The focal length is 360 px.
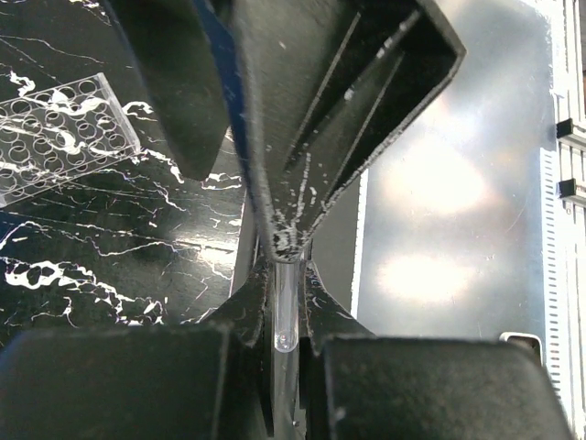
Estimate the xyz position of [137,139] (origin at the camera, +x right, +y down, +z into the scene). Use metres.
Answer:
(-0.158, -0.085, 0.360)

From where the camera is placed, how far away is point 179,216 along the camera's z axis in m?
0.376

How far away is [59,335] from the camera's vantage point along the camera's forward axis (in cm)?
3.3

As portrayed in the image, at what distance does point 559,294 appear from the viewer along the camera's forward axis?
0.568 m

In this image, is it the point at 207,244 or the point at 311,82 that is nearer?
the point at 311,82

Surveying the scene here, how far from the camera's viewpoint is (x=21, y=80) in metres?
0.342

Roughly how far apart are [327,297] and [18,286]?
0.335 m

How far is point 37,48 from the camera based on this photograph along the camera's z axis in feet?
1.151

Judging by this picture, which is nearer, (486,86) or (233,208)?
(233,208)

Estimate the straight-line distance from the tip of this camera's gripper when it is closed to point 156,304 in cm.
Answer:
25.4

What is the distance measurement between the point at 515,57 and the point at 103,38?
65.5 centimetres

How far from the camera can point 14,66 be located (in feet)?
1.119

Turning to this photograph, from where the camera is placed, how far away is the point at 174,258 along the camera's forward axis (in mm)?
367

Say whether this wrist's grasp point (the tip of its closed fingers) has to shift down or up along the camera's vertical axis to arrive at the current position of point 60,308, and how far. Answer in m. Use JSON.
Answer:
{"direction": "down", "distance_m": 0.059}

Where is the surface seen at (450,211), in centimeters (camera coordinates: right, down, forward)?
(22.4, -1.7, 51.2)

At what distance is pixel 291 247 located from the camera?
4.50 inches

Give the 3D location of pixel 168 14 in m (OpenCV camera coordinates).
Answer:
(-0.045, -0.074, 0.126)

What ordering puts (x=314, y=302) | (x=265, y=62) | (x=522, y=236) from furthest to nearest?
(x=522, y=236) > (x=314, y=302) > (x=265, y=62)

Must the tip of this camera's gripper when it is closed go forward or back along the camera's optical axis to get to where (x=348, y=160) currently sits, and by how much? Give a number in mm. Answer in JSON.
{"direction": "back", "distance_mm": 41}

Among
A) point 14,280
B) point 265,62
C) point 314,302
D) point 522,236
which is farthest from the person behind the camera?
point 522,236

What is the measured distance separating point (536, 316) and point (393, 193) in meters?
0.307

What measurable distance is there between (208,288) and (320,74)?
32.1 cm

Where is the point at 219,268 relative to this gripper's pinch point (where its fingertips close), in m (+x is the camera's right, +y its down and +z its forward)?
(-0.078, 0.029, 0.233)

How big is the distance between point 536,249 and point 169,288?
55.2 cm

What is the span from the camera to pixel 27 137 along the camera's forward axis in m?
0.335

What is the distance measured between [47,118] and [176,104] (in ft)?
0.930

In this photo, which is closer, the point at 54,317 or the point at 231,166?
the point at 54,317
